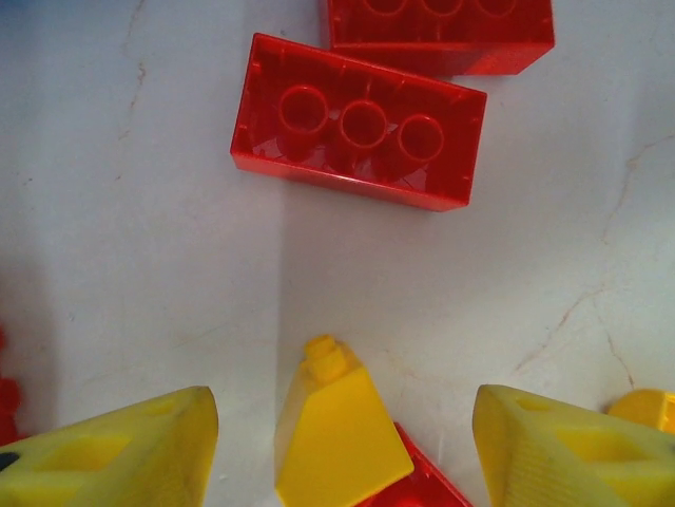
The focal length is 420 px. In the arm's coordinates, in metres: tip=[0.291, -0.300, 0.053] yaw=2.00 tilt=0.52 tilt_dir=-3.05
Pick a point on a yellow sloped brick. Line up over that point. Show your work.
Yellow sloped brick: pixel (338, 423)
Going straight down, the gripper lands at: (342, 402)
Gap right in the image: about -0.001 m
Gap up in the image: about -0.004 m
Image right, in the arm's axes = (cos(yaw), sin(yaw)) = (cos(2.00), sin(2.00)) = (-0.416, 0.909)
Image up, in the arm's axes = (-sin(yaw), cos(yaw)) = (-0.909, -0.416)
Move = gap right * image right + gap up * image up = -0.001 * (-0.416, 0.909) + (-0.004) * (-0.909, -0.416) = (0.004, 0.001) m
New position = tip + move = (0.291, -0.300) + (0.004, 0.001) = (0.295, -0.299) m
Length of the move = sqrt(0.004^2 + 0.001^2) = 0.004 m
Lined up before moving (within 0.02 m)? 0.004 < 0.02, so yes
